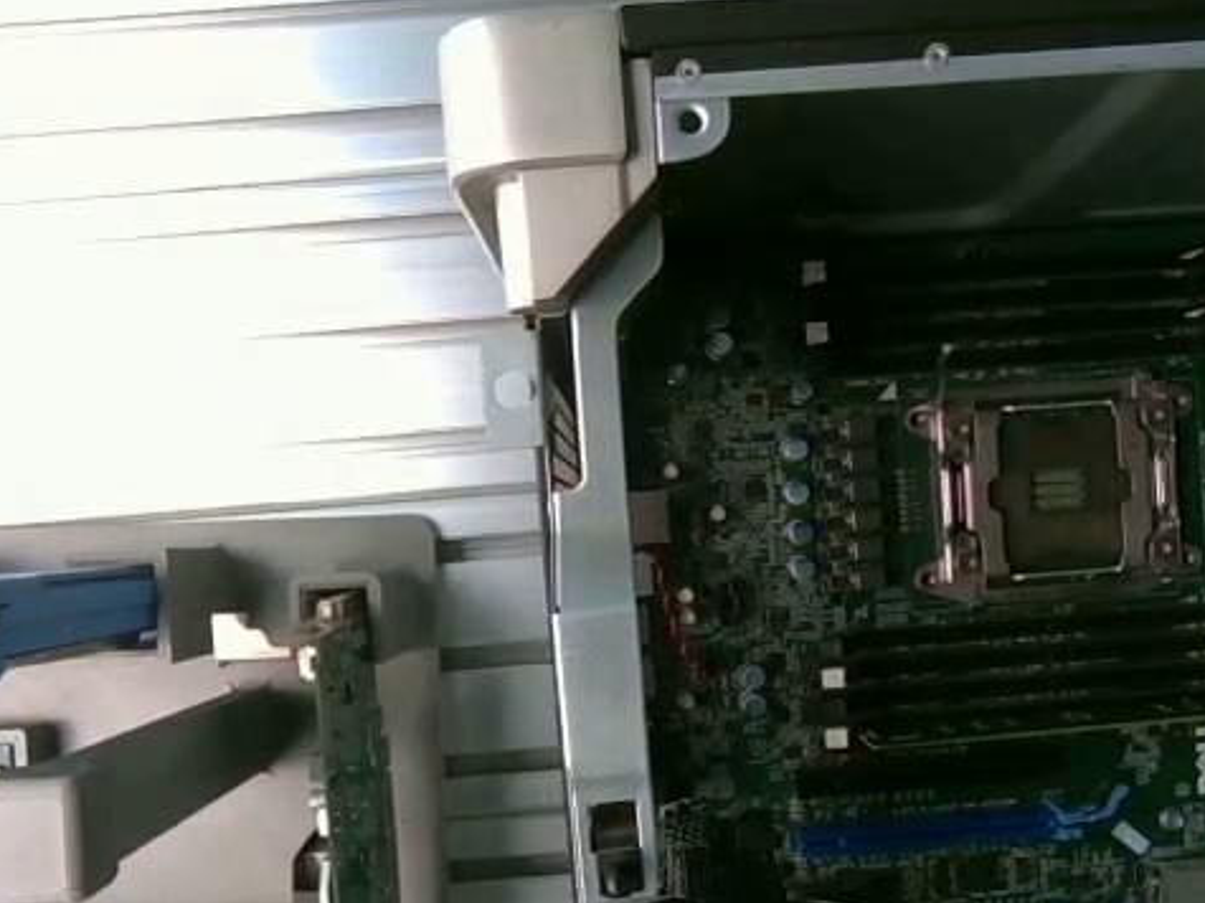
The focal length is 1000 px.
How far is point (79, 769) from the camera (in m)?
0.233
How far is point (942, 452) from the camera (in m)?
0.344
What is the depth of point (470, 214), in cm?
22.0
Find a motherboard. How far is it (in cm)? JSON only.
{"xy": [1046, 549], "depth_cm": 34.7}
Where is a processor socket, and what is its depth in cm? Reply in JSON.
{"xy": [1056, 478], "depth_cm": 34.6}
